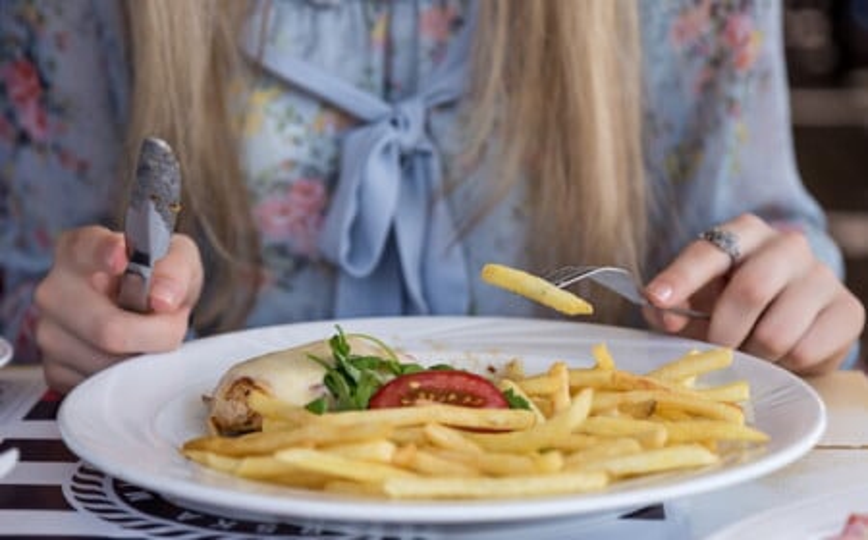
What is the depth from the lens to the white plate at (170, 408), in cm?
74.2
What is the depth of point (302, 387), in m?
0.724
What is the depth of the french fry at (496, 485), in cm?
63.6
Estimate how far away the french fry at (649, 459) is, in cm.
65.8
